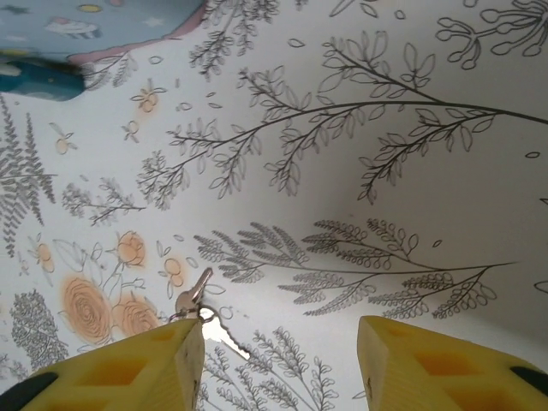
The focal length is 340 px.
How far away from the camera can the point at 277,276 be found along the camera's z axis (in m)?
0.128

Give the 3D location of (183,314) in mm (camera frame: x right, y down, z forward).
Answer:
(-42, 50, 152)

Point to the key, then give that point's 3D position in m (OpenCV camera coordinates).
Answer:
(195, 301), at (-0.036, 0.043, 0.148)

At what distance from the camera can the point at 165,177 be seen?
0.143 metres

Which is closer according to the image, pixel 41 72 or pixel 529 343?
pixel 529 343

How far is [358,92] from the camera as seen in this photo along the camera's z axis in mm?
104

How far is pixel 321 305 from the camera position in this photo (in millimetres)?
122

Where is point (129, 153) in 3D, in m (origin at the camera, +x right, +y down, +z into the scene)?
(-0.066, -0.023, 0.150)

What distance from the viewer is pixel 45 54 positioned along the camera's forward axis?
13.4 cm

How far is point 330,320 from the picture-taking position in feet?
0.398

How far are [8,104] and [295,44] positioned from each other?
17.0cm

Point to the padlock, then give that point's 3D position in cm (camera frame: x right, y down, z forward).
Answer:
[38,79], at (-9.8, -5.2, 13.7)

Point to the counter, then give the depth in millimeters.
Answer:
[428,214], 101 millimeters

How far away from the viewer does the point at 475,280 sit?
0.099m

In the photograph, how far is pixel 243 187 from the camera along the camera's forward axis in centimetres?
12.7

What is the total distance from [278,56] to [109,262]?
0.130m

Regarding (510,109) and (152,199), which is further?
(152,199)

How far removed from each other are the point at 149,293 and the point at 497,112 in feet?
0.508

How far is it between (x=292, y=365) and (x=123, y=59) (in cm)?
14.5
